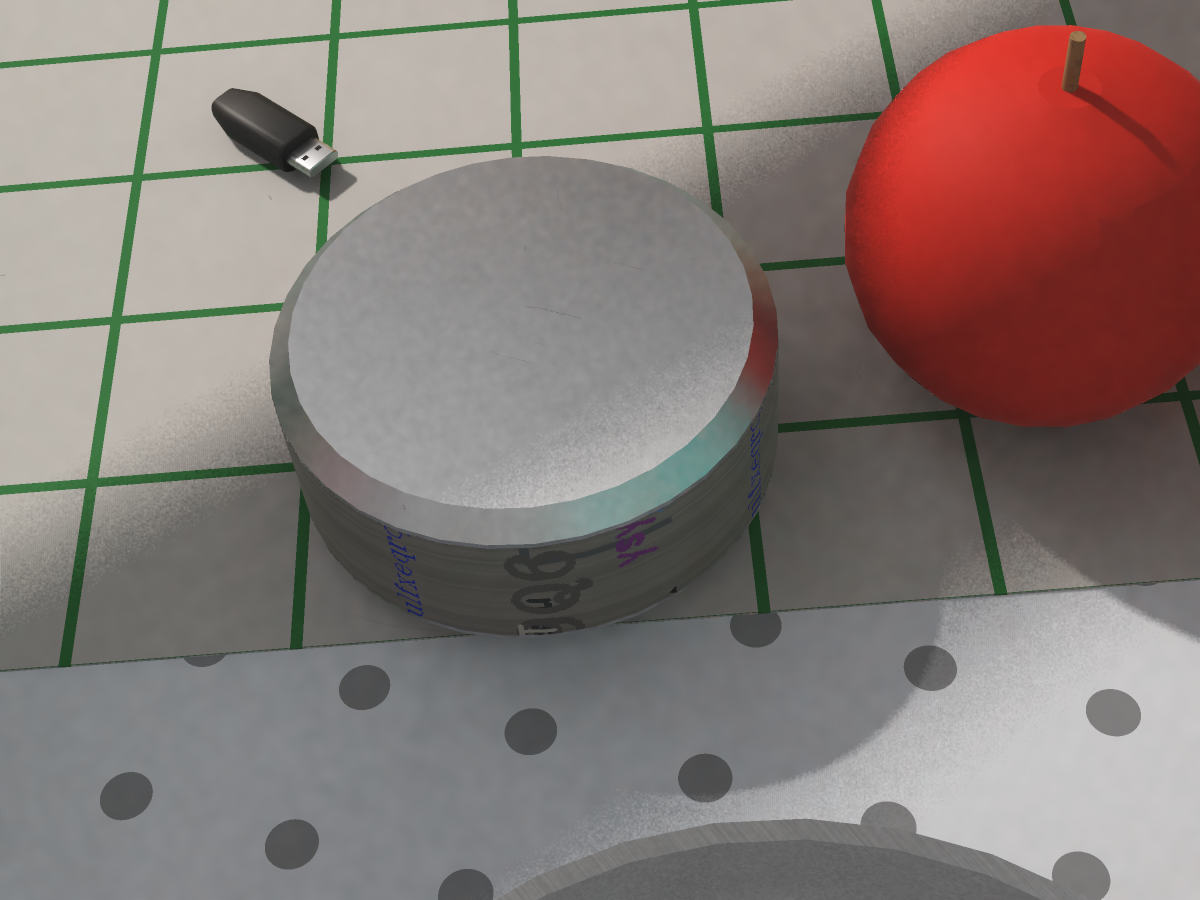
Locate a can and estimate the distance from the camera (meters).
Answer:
(530, 394), 0.299 meters

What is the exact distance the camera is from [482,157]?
384 millimetres

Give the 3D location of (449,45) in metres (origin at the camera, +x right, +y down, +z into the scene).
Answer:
(-0.033, -0.088, 0.406)

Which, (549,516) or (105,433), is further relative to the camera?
(105,433)

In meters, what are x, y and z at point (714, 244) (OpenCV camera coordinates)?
(0.019, -0.035, 0.317)

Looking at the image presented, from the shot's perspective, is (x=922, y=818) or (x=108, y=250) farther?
(x=108, y=250)

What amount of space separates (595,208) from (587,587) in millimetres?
69

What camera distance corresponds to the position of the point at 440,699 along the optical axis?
0.31m

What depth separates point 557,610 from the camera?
30.2 cm

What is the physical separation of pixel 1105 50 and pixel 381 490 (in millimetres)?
135

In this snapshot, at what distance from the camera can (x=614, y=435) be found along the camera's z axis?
11.54 inches

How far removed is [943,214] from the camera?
293 mm

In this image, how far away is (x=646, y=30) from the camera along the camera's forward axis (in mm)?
404

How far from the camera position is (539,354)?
0.999 ft

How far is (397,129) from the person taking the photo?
0.39 metres

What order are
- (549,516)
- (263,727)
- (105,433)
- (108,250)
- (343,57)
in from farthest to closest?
(343,57)
(108,250)
(105,433)
(263,727)
(549,516)

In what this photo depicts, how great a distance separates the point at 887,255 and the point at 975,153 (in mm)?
22

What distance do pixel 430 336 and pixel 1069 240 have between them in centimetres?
10.3
